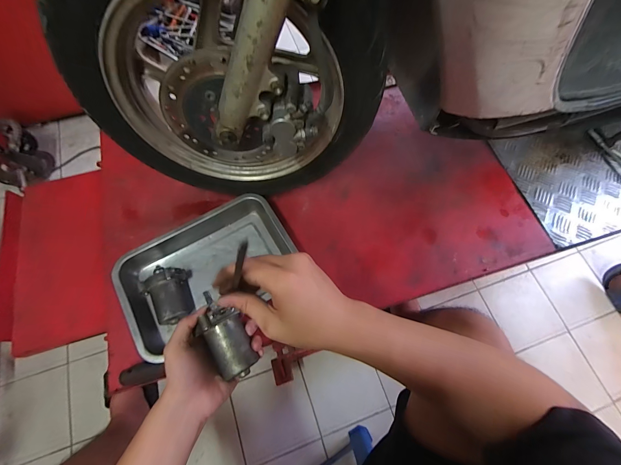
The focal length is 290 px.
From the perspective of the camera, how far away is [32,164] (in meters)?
1.00

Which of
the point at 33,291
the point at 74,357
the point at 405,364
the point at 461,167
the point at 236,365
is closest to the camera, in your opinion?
the point at 405,364

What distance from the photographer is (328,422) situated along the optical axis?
76.1cm

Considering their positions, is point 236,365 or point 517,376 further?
point 236,365

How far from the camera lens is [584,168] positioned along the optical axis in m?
0.70

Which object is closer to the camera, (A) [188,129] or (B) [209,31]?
(B) [209,31]

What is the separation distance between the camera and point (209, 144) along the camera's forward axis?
1.502 ft

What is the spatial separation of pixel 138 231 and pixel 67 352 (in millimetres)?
496

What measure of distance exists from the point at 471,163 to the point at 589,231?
0.944 feet

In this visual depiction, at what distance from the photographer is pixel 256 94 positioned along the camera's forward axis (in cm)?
34.1

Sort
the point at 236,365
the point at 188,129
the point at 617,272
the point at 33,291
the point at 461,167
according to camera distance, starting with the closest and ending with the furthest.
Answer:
the point at 236,365
the point at 188,129
the point at 33,291
the point at 461,167
the point at 617,272

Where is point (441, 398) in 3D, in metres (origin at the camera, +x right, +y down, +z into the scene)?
(0.126, 0.160, 0.276)

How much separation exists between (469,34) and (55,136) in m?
1.40

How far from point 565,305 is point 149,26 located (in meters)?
1.88

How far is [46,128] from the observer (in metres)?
1.08

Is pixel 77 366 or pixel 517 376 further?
pixel 77 366

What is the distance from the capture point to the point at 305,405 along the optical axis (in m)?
0.78

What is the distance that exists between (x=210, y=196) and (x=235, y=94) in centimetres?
34.3

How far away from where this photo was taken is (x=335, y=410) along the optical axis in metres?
0.77

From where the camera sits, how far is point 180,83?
1.222ft

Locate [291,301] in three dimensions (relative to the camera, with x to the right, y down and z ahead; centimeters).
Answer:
(-1.7, 6.0, 25.1)

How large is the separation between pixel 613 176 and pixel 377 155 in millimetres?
571

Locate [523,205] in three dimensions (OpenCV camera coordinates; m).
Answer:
(0.486, -0.063, 0.654)
